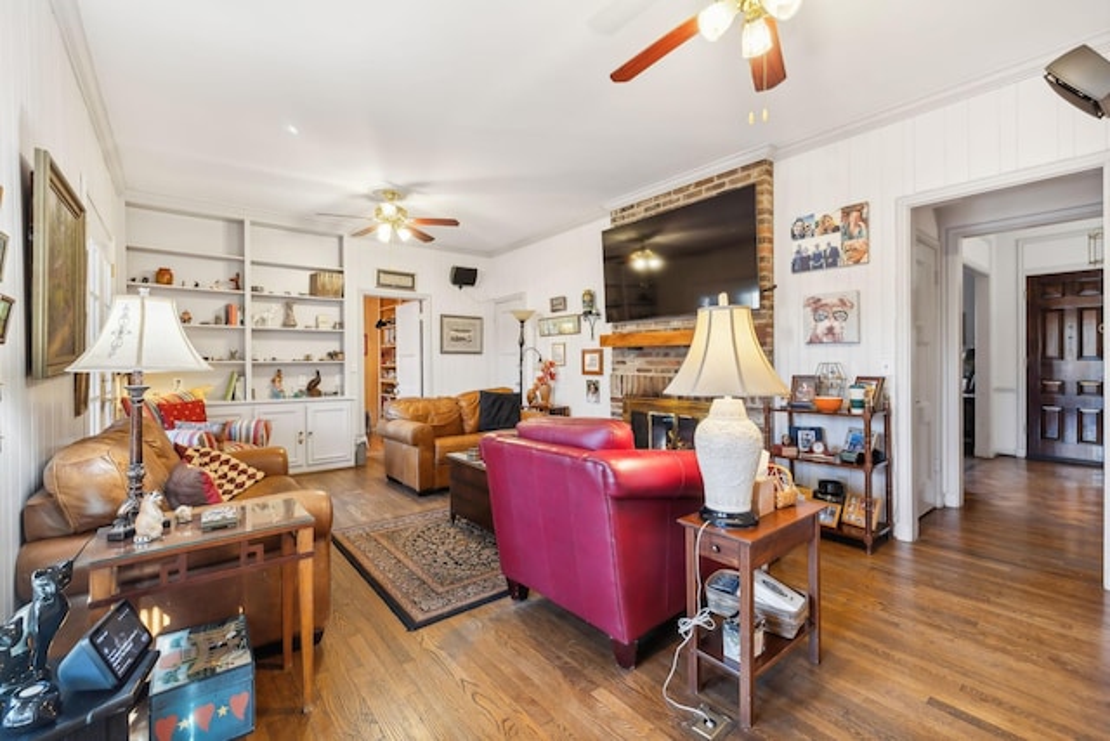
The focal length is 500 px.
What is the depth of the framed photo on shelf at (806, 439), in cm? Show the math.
Edge pixels: (790, 438), (824, 438)
Real size ≈ 23.7 cm
Size in the image = 824 - 790 = 34 px
Distance from the camera = focal length · real size / size in the image = 500 · 23.7 / 34 = 348.5 cm
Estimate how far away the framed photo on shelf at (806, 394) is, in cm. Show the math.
Edge pixels: (807, 374), (807, 409)
Real size ≈ 25.0 cm
Size in the image = 409 - 374 = 35 px
Distance from the camera = focal length · real size / size in the image = 500 · 25.0 / 35 = 357.1 cm
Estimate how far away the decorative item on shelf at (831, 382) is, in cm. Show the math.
Edge pixels: (832, 361), (832, 397)
Real size ≈ 24.7 cm
Size in the image = 397 - 361 = 36 px
Distance from the camera = focal length · real size / size in the image = 500 · 24.7 / 36 = 343.1 cm
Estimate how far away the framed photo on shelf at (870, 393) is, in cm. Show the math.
Edge pixels: (873, 376), (873, 410)
Real size ≈ 22.6 cm
Size in the image = 410 - 376 = 34 px
Distance from the camera = focal length · real size / size in the image = 500 · 22.6 / 34 = 332.4 cm
